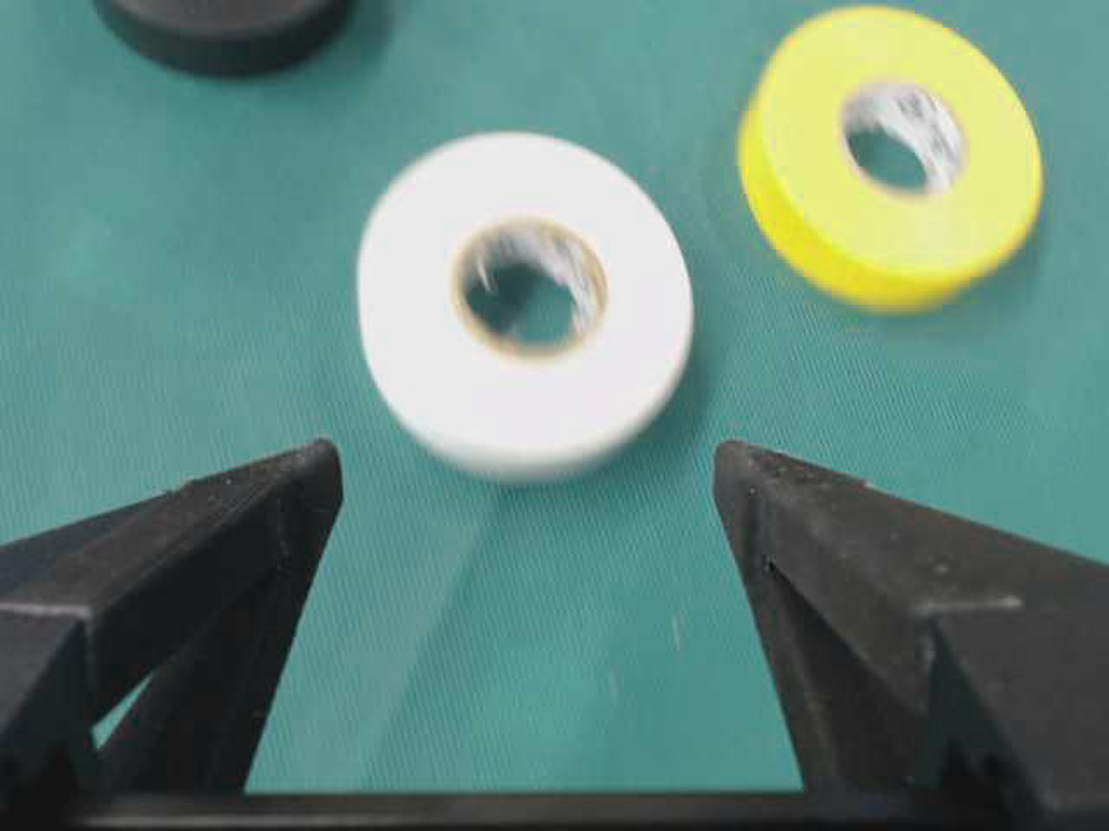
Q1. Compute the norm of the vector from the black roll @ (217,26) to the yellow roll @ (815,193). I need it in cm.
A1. 15.0 centimeters

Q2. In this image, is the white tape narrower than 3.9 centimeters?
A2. no

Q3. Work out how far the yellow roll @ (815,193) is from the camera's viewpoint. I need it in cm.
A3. 28.0 centimeters

